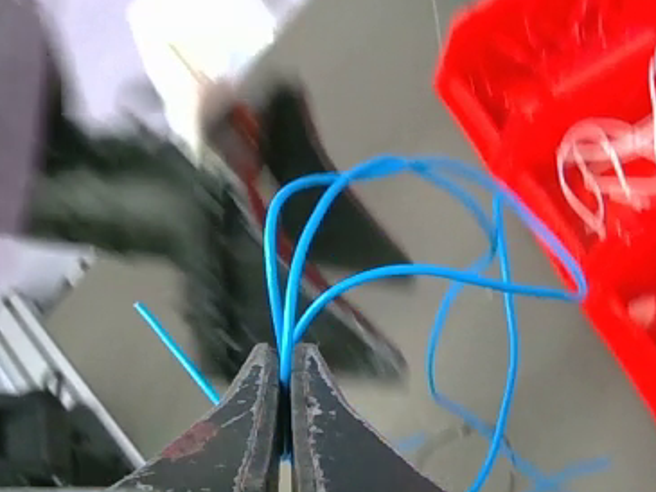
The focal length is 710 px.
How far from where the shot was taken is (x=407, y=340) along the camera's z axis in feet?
1.807

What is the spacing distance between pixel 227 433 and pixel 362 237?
28.5cm

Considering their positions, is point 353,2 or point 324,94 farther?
point 353,2

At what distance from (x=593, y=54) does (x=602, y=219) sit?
155 mm

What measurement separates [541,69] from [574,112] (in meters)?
0.115

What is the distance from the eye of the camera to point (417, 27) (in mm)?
710

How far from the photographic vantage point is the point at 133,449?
62.0 centimetres

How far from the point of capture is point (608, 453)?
449 millimetres

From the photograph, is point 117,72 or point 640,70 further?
point 117,72

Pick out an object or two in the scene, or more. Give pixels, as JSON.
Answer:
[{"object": "blue cable", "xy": [423, 248]}]

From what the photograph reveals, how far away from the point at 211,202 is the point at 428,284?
321mm

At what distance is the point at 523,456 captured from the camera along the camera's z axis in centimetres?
47.1

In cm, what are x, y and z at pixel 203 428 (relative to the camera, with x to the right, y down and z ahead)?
(-1.7, 2.5, 9.7)

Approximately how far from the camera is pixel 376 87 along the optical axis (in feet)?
2.284

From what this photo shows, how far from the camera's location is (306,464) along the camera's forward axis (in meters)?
0.086

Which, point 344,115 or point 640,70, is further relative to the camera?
point 344,115

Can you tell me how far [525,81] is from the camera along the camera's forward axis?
2.005ft

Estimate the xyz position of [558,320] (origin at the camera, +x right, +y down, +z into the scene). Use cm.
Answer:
(16.4, 5.3, 50.5)
